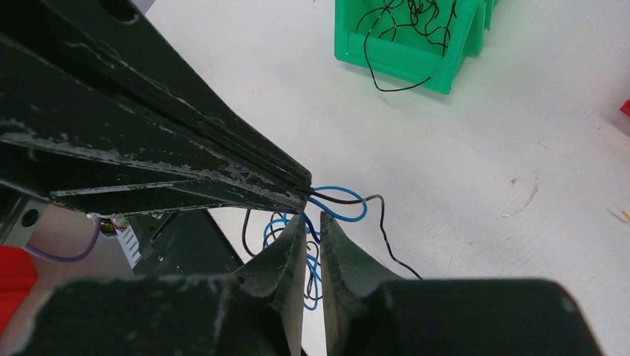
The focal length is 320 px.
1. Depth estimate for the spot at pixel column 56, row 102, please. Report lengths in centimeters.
6.6 centimeters
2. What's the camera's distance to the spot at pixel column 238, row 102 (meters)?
0.404 meters
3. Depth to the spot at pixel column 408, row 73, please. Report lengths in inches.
11.0 inches
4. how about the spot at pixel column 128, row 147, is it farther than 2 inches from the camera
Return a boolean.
true
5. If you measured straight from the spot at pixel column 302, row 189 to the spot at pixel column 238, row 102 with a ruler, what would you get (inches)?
12.6 inches
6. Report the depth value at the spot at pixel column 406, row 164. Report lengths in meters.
0.296 meters
